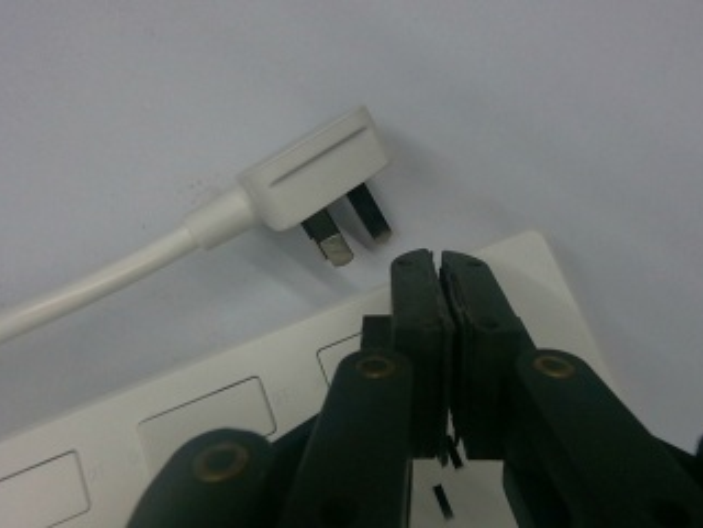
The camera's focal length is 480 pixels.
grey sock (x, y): grey sock not found
the white flat plug at pixel (317, 168)/point (121, 243) farther from lens: point (121, 243)
